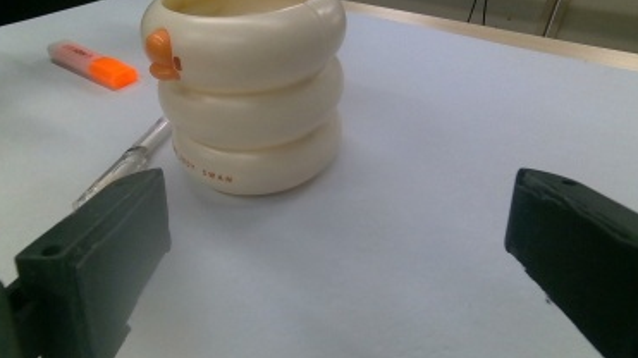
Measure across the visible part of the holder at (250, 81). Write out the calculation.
Real size ≈ 9.4 cm
Edges: (159, 84), (343, 84)
Apparent size = 343 − 159 = 184 px
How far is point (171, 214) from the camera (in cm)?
20.3
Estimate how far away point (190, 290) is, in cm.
16.6
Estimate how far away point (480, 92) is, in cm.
29.3
